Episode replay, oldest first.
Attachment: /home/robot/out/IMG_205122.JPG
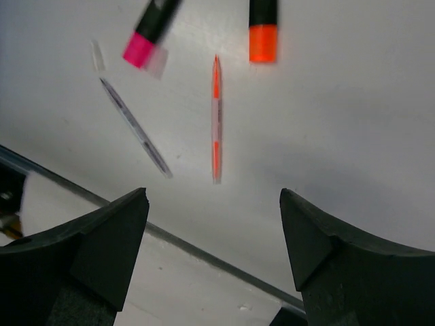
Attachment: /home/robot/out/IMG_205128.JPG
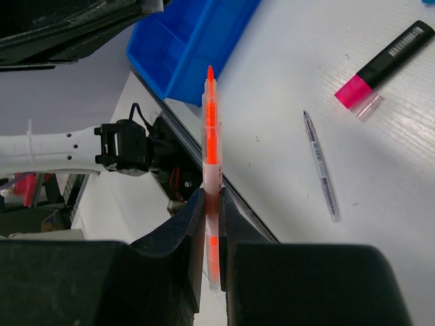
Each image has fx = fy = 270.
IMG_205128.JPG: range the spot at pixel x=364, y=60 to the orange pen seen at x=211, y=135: 26 cm
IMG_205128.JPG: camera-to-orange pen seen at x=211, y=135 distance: 13 cm
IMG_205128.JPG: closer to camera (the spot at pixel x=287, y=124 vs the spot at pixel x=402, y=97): The spot at pixel x=402, y=97
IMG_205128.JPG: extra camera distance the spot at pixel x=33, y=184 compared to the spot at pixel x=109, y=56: 62 cm
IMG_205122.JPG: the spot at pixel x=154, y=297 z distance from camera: 40 cm
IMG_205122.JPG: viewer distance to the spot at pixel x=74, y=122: 35 cm
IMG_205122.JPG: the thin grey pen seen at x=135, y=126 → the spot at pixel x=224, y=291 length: 25 cm
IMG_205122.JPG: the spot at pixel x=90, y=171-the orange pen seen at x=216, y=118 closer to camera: The orange pen seen at x=216, y=118
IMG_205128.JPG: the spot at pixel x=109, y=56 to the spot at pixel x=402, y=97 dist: 61 cm
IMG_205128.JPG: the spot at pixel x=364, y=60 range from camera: 31 cm
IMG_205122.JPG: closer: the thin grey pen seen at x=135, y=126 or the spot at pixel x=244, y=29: The spot at pixel x=244, y=29
